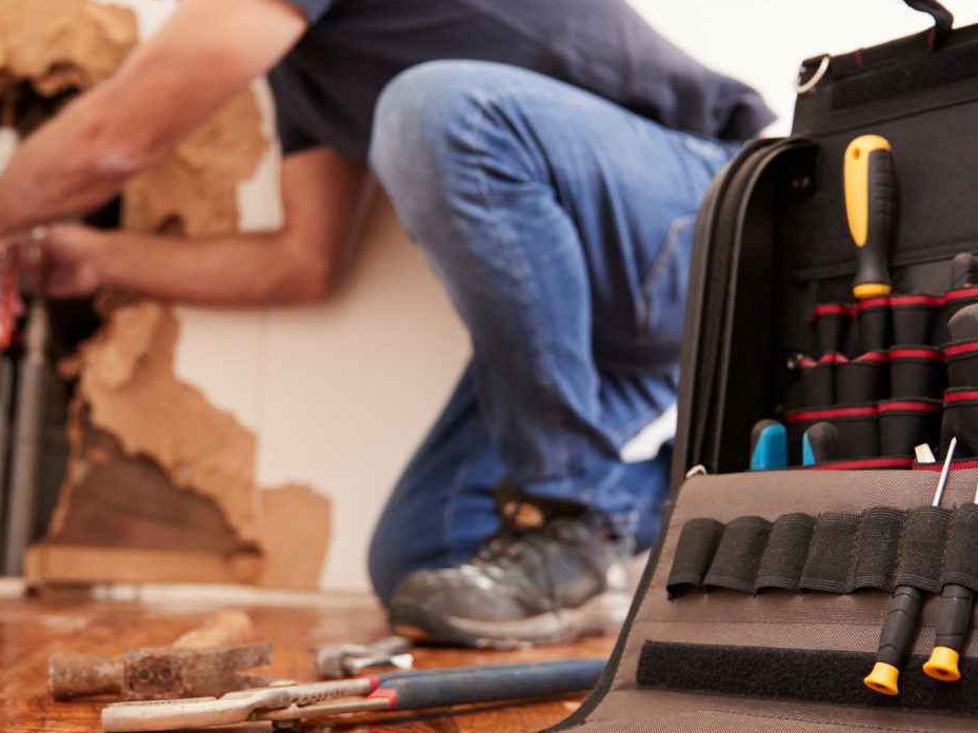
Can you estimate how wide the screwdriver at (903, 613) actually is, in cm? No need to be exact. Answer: About 2 centimetres.
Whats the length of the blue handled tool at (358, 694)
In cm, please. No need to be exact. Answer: About 36 centimetres.
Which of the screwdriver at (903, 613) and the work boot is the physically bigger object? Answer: The work boot.
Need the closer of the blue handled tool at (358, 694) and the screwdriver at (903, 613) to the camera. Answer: The screwdriver.
